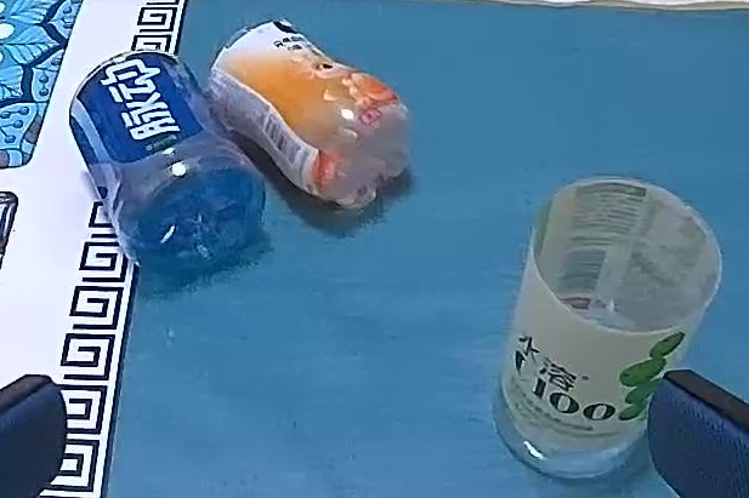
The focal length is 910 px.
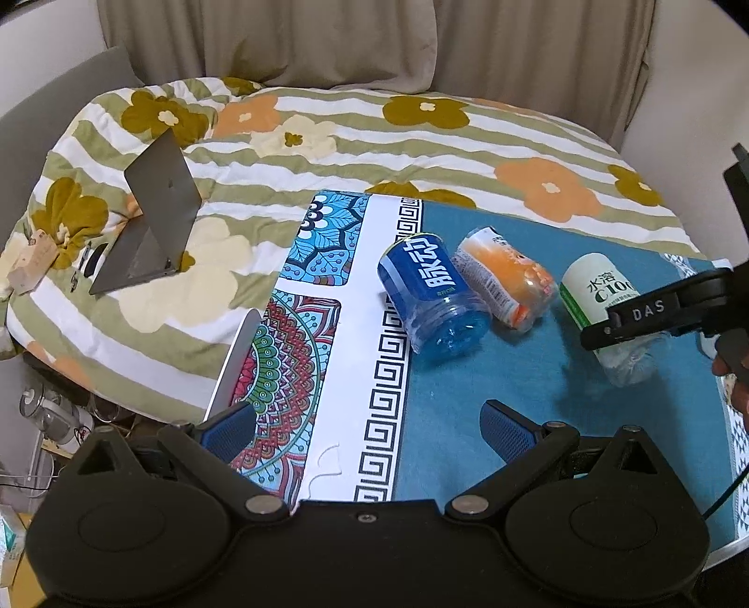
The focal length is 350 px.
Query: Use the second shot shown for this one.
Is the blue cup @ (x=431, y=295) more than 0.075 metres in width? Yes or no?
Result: no
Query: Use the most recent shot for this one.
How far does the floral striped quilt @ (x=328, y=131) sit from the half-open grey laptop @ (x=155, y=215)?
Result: 0.583 metres
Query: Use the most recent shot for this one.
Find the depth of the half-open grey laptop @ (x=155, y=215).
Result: 0.498 metres
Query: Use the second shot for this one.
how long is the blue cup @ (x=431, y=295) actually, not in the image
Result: 0.103 metres
